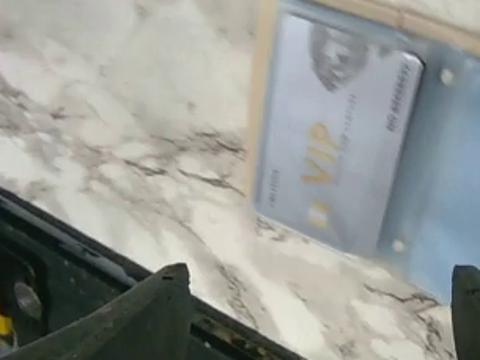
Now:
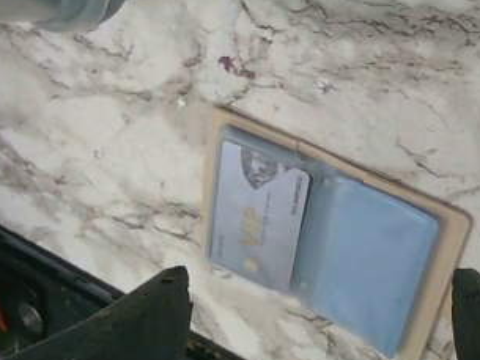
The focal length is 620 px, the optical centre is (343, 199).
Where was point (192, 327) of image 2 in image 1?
[230, 312]
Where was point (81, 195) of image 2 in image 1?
[84, 133]
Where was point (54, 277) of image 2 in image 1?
[55, 247]
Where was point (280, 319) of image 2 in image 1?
[356, 300]
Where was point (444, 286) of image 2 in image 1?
out of view
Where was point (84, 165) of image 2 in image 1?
[87, 89]
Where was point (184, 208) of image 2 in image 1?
[221, 139]
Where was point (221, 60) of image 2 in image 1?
out of view
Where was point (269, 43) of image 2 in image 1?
out of view
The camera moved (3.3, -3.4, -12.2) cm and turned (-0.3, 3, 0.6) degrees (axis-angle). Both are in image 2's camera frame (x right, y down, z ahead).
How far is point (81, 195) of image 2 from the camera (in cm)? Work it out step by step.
Same point in image 1: (84, 133)
Lens distortion: small
Without the rotation = (84, 133) rotated by (0.3, -3, -0.6) degrees = (44, 131)
Shift in y = 131 - 195 = -64 px
Pixels from centre = 131 - 199 = -68 px
Depth = (focal length * move down - pixels from centre * move ahead) / shift = (620 * (-3.4) - (-68) * (-12.2)) / (-64) = (-2108 - 829.6) / (-64) = -2937.6 / (-64) = 45.9 cm
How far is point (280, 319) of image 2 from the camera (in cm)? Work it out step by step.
Same point in image 1: (356, 300)
Lens distortion: small
Without the rotation = (356, 300) rotated by (0.3, -3, -0.6) degrees = (325, 297)
Shift in x = 325 - 280 = 45 px
Pixels from centre = 325 - 343 = -18 px
Depth = (focal length * move right - pixels from centre * move ahead) / shift = (620 * 3.3 - (-18) * (-12.2)) / 45 = (2046 - 219.6) / 45 = 1826.4 / 45 = 40.6 cm
